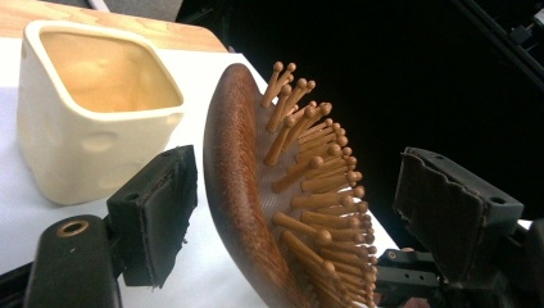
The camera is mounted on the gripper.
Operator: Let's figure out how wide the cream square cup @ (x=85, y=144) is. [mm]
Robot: About 107mm, judging by the image.
